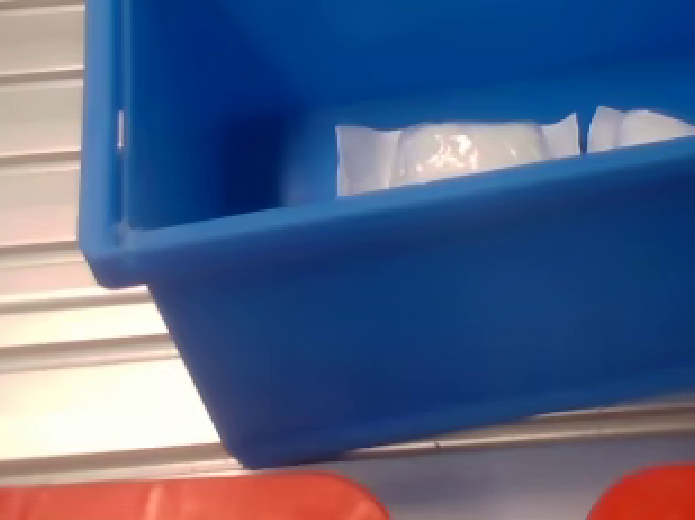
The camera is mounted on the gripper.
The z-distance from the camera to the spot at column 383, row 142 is 47 centimetres.
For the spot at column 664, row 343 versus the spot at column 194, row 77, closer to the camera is the spot at column 664, row 343.
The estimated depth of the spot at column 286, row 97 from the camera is 49 centimetres.
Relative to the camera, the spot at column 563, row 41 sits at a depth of 48 centimetres.
